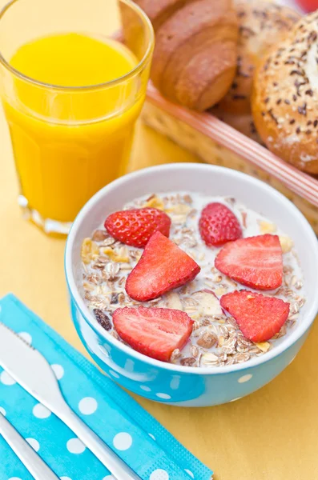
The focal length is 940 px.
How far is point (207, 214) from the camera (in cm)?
52.3
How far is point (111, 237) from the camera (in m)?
0.52
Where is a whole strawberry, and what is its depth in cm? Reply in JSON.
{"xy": [137, 226], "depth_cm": 50.7}
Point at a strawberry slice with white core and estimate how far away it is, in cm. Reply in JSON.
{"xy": [153, 330], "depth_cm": 46.4}
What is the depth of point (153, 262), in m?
0.49
